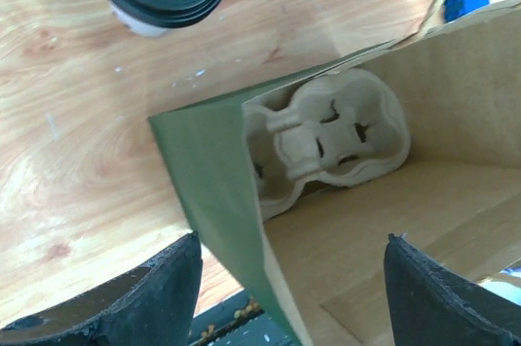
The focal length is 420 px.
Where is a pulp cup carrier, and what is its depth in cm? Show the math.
Location: (328, 141)
Edge pixels: (303, 84), (341, 185)
Size in pixels = √((341 − 303)² + (185 − 84)²) = 108 px
True size ≈ 9.9 cm
Depth = focal length × true size / size in pixels = 420 × 9.9 / 108 = 38.5 cm
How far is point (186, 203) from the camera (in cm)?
35.6
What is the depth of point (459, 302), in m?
0.088
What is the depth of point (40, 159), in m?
0.341
